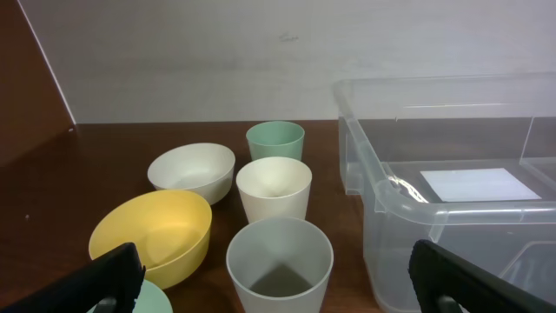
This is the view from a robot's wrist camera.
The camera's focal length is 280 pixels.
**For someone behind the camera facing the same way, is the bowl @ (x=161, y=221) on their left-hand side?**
yes

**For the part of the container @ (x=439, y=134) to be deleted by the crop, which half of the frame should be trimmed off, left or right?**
right

